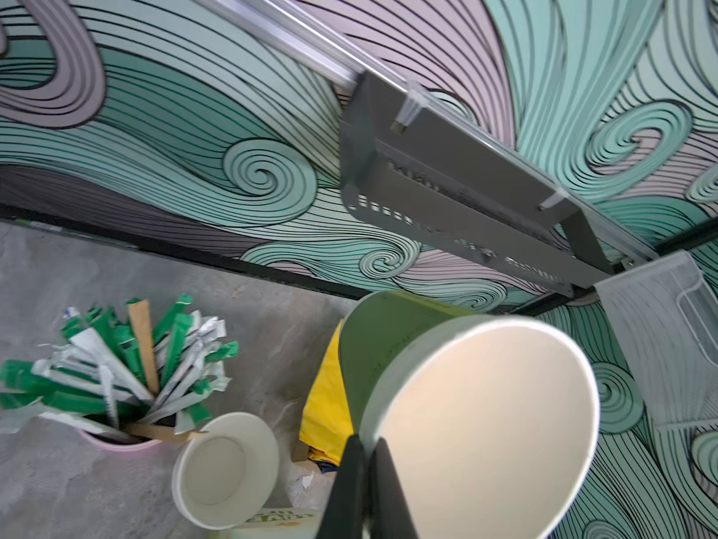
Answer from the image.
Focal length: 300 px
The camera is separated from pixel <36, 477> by 326 mm.
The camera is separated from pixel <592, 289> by 728 mm.
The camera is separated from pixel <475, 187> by 421 mm.
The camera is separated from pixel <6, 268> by 396 mm.
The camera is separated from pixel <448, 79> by 342 mm.
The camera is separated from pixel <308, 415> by 433 mm.
